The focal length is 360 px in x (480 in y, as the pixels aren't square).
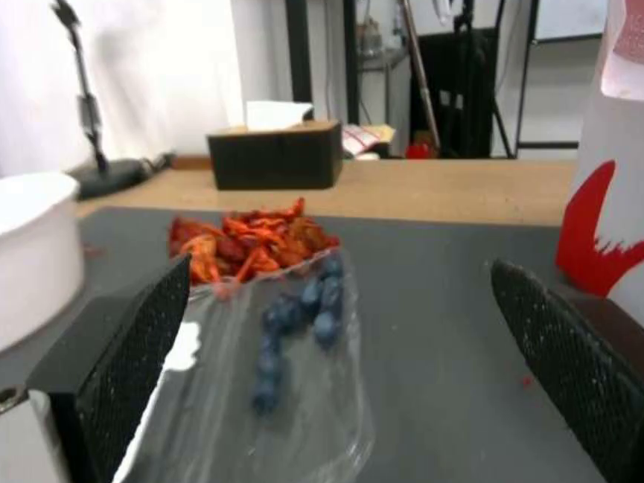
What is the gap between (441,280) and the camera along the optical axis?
0.374m

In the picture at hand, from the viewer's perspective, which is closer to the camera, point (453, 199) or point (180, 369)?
point (180, 369)

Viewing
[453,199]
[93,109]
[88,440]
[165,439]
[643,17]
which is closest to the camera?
[88,440]

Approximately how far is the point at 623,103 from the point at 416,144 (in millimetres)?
2438

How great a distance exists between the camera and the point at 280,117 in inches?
25.28

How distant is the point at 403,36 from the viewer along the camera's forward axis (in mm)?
2363

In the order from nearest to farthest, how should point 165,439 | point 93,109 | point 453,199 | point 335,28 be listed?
point 165,439 < point 453,199 < point 93,109 < point 335,28

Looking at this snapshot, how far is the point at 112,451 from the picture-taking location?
2.97 inches

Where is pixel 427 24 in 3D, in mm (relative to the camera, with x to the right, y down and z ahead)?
(698, -1072, 2414)

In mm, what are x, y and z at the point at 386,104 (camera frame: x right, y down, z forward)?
(308, -486, 1734)

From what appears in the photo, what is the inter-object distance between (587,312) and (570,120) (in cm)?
289.6

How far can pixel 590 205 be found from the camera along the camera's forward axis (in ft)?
1.000

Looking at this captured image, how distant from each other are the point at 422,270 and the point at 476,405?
155 millimetres

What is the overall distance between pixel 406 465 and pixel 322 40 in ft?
3.337

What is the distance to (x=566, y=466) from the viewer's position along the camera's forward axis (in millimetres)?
212

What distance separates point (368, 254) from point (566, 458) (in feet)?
0.810

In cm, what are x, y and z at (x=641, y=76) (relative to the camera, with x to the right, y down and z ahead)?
(16.7, -6.5, 19.4)

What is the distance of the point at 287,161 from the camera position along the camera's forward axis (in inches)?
24.39

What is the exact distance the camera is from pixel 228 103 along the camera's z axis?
0.767m

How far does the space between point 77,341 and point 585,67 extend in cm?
293.3

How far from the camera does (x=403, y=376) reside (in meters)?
0.278

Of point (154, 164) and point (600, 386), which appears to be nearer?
point (600, 386)

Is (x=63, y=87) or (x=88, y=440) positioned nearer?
(x=88, y=440)
